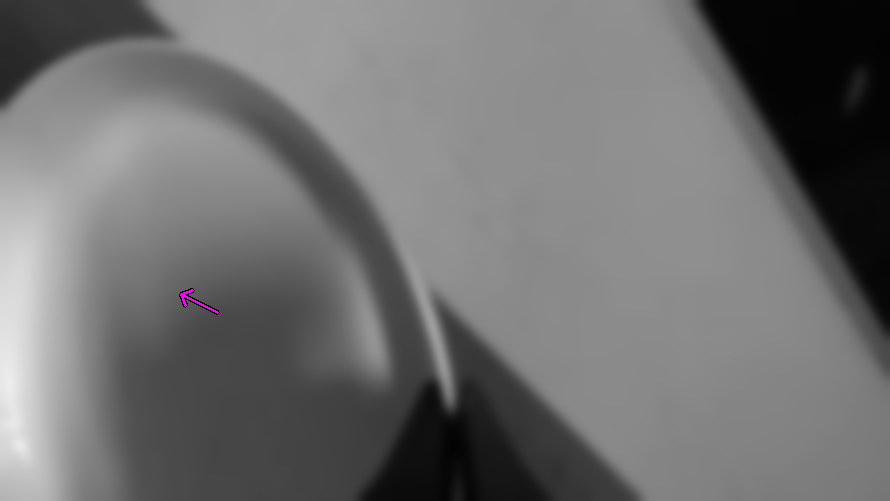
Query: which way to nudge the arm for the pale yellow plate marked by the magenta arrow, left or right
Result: left
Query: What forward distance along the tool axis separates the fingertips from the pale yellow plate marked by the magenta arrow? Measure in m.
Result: 0.038
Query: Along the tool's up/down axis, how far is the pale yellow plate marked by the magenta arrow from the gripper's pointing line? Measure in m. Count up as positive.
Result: 0.006
